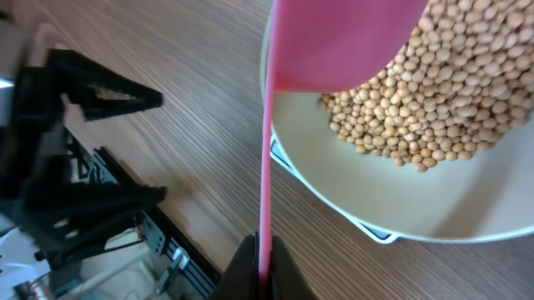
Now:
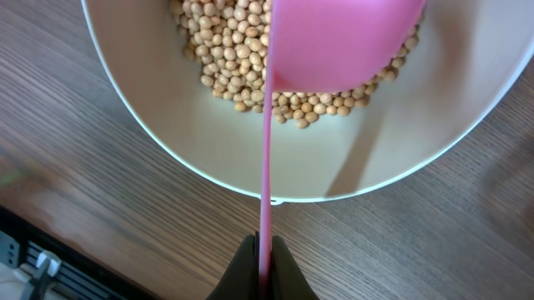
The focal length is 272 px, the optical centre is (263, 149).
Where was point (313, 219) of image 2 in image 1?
[423, 266]
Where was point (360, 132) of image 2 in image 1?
[482, 181]
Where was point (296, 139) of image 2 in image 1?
[413, 182]
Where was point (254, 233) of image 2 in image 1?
[360, 270]
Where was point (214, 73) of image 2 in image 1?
[340, 121]
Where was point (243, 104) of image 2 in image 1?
[363, 147]
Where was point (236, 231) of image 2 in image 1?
[340, 263]
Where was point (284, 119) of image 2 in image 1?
[403, 162]
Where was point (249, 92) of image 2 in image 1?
[371, 137]
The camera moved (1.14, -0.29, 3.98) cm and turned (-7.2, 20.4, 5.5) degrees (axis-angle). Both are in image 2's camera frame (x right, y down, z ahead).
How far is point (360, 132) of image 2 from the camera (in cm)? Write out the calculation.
Same point in image 1: (482, 181)
Lens distortion: small
Corrected for the turn = (482, 181) rotated by (7.2, -20.4, -5.5) degrees = (354, 131)
Shift in x = 354 - 360 = -6 px, too small to triangulate
Estimated depth: about 14.8 cm
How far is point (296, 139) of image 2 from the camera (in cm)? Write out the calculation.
Same point in image 1: (413, 182)
Lens distortion: small
Corrected for the turn = (413, 182) rotated by (7.2, -20.4, -5.5) degrees = (304, 137)
Shift in x = 304 - 296 = 8 px, too small to triangulate
Estimated depth: about 16.6 cm
